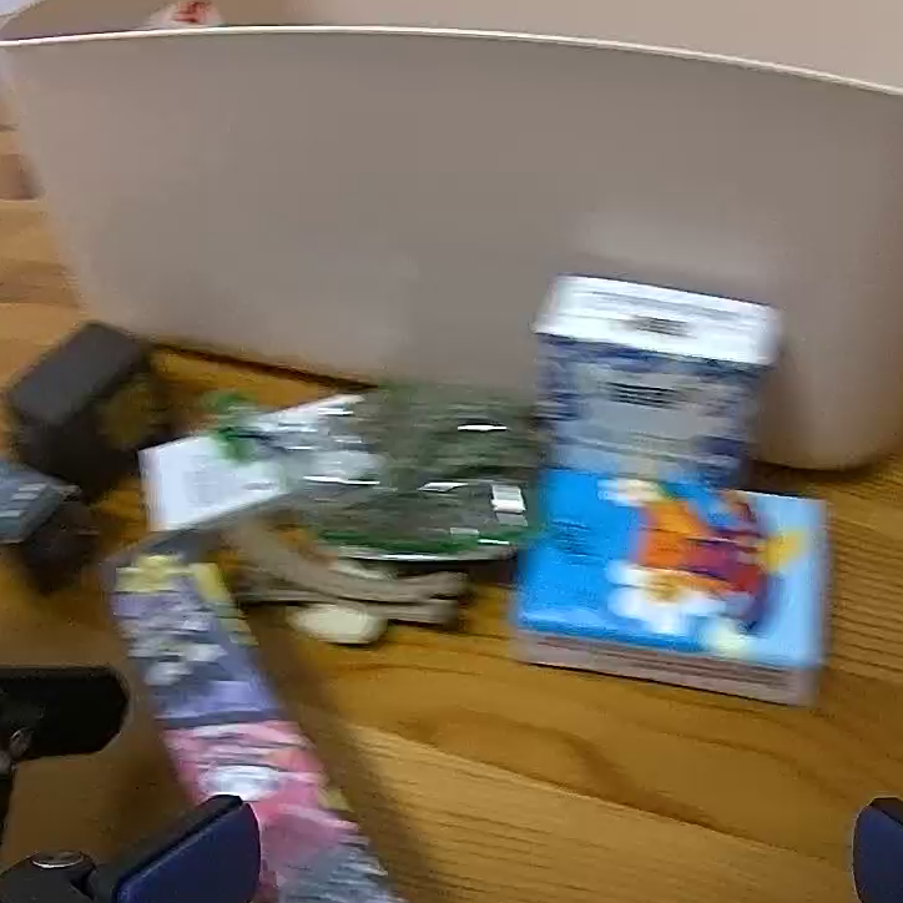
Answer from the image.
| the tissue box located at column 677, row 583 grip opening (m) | 0.068 |
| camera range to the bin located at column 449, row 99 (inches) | 7.0 |
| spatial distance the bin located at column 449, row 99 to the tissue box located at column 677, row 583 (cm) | 11.8 |
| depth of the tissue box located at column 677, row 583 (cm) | 20.6 |
